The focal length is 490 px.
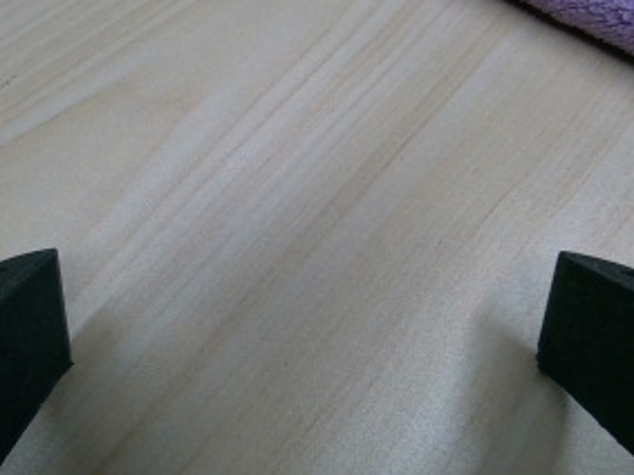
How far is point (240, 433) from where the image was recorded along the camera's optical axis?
0.092m

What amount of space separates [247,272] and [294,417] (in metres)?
0.032

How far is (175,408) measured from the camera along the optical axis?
0.092 metres

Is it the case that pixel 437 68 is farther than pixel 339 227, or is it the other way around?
pixel 437 68

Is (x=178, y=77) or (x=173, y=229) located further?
(x=178, y=77)

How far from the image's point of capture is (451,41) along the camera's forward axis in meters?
0.144

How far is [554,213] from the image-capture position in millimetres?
122

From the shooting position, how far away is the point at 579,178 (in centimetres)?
12.7

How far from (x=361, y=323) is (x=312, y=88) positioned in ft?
0.214

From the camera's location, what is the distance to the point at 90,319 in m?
0.098

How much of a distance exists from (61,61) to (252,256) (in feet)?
0.262

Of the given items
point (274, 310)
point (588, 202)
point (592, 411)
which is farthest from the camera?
point (588, 202)

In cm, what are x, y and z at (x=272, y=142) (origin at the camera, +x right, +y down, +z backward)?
(-1.2, -2.4, -12.2)

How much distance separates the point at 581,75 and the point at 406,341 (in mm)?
95

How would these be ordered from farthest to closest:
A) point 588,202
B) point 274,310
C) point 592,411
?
point 588,202 → point 274,310 → point 592,411

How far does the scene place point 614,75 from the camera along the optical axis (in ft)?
0.474

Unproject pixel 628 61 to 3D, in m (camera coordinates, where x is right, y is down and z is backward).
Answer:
(0.087, -0.050, -0.147)

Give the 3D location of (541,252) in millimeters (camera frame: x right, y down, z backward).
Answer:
(50, 3, -117)

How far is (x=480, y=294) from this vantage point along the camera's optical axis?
11.0cm

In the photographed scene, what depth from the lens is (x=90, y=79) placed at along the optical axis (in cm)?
12.5

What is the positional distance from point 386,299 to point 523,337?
0.029 metres

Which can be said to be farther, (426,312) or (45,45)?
(45,45)

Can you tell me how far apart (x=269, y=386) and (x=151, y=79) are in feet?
0.284
